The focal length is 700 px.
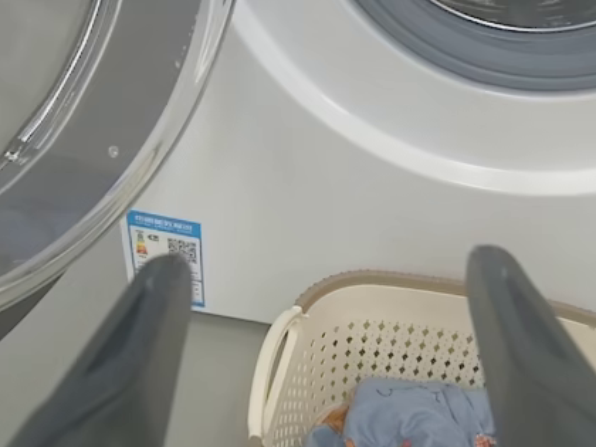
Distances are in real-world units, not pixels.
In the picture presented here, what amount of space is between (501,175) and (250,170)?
0.184 m

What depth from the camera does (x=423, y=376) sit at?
58.6 centimetres

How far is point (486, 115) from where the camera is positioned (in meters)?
0.480

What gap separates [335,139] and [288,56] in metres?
0.067

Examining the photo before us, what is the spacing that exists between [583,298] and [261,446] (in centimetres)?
28.6

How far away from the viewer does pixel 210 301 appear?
0.626 meters

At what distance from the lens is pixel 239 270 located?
0.596m

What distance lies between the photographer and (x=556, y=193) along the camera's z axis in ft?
1.608

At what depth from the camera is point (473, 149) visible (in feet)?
1.632

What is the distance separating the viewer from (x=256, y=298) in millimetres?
616

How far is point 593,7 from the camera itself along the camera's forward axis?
17.42 inches

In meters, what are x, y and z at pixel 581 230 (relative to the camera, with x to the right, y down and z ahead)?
(0.208, 0.007, 0.508)

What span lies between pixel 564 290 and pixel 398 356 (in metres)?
0.142

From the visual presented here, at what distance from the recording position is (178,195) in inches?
21.66

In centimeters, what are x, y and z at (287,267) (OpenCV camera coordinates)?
(-0.9, 3.7, 58.4)

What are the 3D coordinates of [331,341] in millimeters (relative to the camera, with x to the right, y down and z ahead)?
(26, 92, 554)
